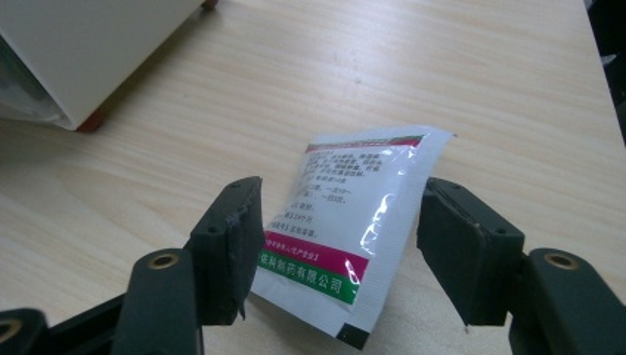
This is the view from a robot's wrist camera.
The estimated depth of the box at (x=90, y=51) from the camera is 5.3 in.
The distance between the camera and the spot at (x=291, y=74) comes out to 7.7 in.
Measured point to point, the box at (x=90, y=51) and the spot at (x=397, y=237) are 5.6 in apart.
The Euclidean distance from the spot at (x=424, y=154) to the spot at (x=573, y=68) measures 7.3 in.
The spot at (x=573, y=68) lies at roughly 8.6 in from the camera.
